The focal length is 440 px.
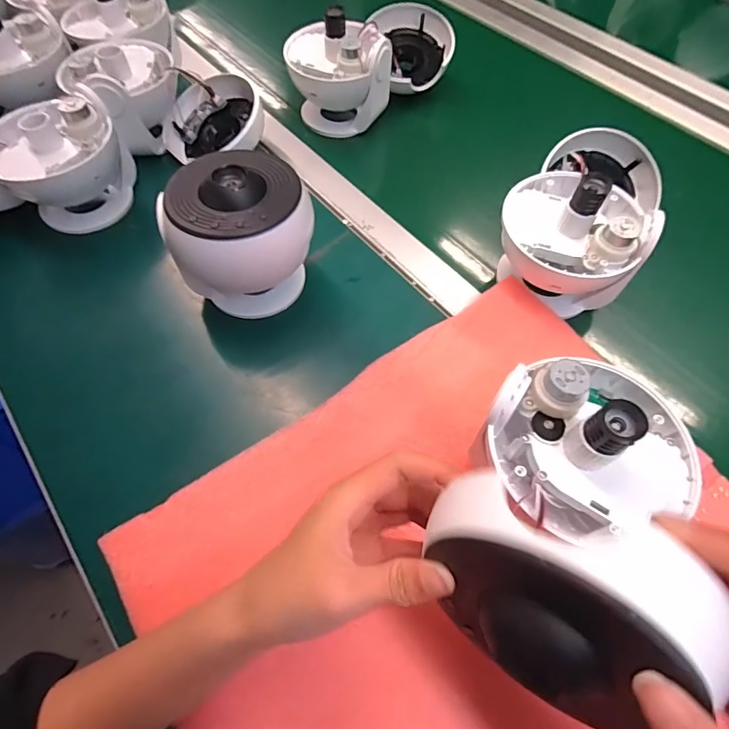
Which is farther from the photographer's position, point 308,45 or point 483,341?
point 308,45

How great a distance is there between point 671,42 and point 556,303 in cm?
84.6

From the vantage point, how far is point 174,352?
1.326 feet

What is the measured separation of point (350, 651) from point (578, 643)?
0.504ft

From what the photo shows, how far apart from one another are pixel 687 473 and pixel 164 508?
337mm

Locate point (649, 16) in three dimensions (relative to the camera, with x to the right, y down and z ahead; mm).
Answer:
(549, -671, 855)

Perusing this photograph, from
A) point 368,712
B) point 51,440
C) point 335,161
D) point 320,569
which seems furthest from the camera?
point 335,161

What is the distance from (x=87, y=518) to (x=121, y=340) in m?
0.155

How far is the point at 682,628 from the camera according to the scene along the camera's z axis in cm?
14.6

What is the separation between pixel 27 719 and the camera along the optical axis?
0.699ft

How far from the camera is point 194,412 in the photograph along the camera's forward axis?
384 millimetres

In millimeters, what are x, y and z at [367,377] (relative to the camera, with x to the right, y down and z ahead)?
(3, 11, 372)

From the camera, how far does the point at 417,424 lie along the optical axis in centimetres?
35.1

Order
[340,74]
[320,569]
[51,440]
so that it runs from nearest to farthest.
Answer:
[320,569]
[51,440]
[340,74]

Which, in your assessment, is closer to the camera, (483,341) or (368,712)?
(368,712)

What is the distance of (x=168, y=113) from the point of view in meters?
0.501

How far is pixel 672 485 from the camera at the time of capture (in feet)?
0.845

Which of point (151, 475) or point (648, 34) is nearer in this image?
point (151, 475)

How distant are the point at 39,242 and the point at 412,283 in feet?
1.231

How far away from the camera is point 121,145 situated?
18.23 inches

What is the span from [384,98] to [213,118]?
0.205 meters

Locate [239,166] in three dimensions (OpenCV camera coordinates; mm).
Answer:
(-95, -151, 338)

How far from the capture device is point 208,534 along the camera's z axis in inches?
12.17
